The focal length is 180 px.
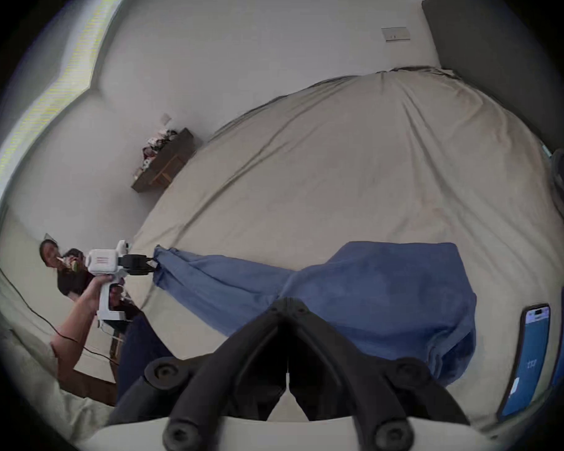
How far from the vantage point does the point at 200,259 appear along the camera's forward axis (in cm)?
35.6

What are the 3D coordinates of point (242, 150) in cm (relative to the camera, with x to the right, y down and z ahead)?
(-16.8, -31.4, 68.5)

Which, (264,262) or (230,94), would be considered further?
(230,94)

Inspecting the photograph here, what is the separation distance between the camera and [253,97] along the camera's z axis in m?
1.153

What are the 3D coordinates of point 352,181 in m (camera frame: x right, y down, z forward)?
(0.130, -0.081, 0.300)

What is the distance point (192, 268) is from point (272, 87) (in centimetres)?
133.2

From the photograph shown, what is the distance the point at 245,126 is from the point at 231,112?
0.541 m

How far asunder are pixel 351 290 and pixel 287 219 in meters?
0.177

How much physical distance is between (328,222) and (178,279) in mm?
350

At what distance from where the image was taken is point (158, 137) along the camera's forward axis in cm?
142.7

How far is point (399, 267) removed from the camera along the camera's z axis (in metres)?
0.176

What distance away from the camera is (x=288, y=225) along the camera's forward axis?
31.4 cm

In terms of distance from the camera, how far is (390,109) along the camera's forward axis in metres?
0.390

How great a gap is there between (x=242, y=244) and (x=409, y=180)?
0.331 meters

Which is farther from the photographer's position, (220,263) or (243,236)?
(243,236)

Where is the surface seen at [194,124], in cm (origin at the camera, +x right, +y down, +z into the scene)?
(-89.5, -103.2, 146.4)

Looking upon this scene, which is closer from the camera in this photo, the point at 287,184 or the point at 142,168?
the point at 287,184

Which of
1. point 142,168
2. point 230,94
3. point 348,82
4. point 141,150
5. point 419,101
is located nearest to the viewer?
point 419,101

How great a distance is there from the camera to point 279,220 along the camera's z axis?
33.4 centimetres

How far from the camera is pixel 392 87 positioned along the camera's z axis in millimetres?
487

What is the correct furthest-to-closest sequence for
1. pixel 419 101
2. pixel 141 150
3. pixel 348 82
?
pixel 141 150, pixel 348 82, pixel 419 101

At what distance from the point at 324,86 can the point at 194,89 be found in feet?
3.699

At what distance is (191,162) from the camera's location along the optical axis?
1.153m
